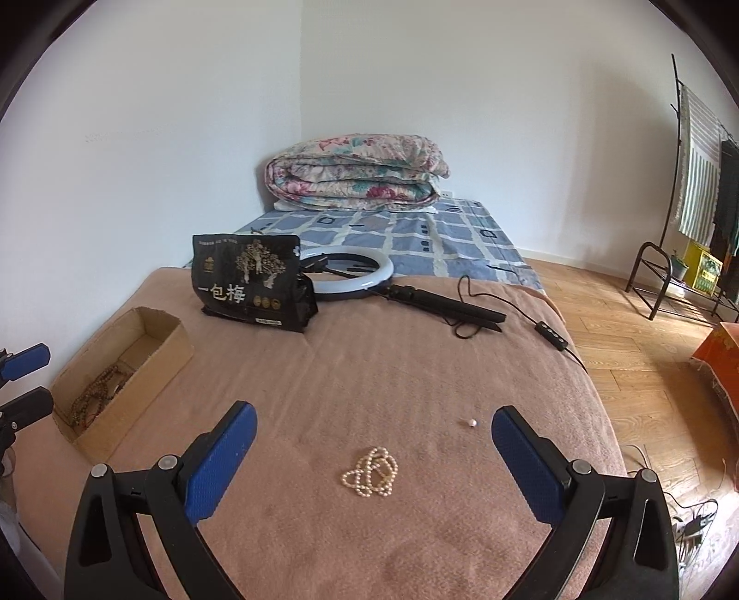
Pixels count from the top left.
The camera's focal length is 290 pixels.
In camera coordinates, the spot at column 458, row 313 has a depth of 0.452 meters.
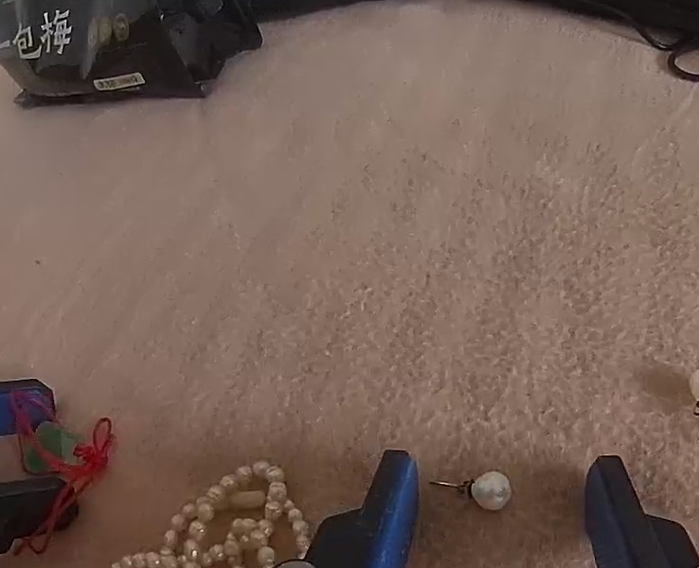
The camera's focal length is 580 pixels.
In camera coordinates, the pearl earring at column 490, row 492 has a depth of 0.114 meters.
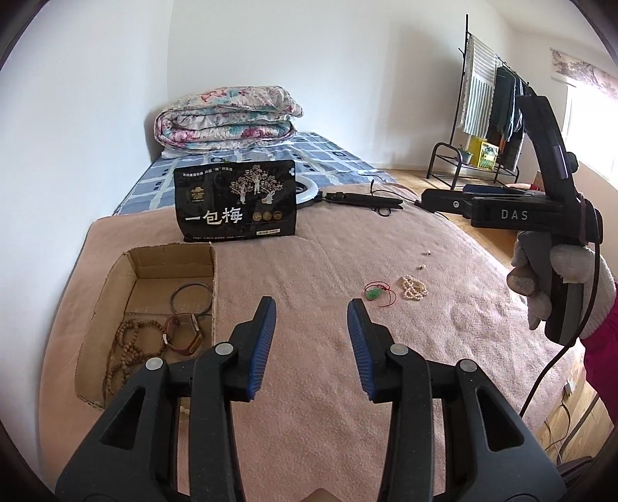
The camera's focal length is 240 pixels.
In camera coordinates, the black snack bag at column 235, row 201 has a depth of 0.425 meters.
